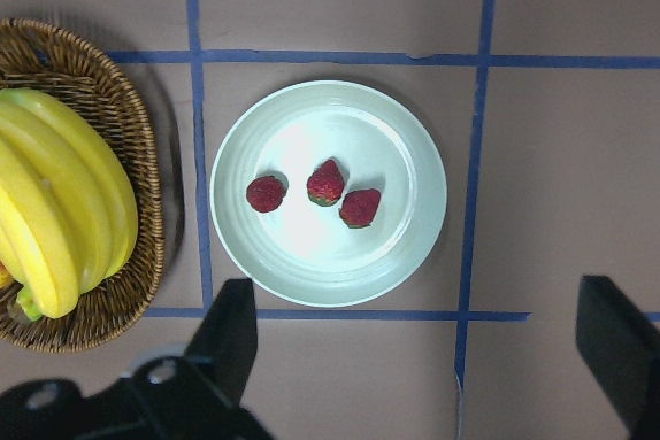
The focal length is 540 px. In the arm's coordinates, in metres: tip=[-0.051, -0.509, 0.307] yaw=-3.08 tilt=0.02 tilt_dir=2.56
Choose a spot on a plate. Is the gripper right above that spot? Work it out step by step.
Plate: pixel (391, 130)
Going straight down, the gripper lands at: (393, 131)
Error right in the image: about -0.002 m
Error up in the image: about 0.001 m
Image right, in the arm's axes = (cos(yaw), sin(yaw)) = (cos(-3.08), sin(-3.08)) = (-0.998, -0.062)
Image up, in the arm's axes = (-sin(yaw), cos(yaw)) = (0.062, -0.998)
Move = error right * image right + error up * image up = -0.002 * (-0.998, -0.062) + 0.001 * (0.062, -0.998) = (0.002, -0.001) m
Target = tip + move = (-0.051, -0.509) + (0.002, -0.001) = (-0.049, -0.510) m
Length of the move = sqrt(0.002^2 + (-0.001)^2) = 0.002 m
Lined up (within 0.02 m)? 0.002 < 0.02, so yes
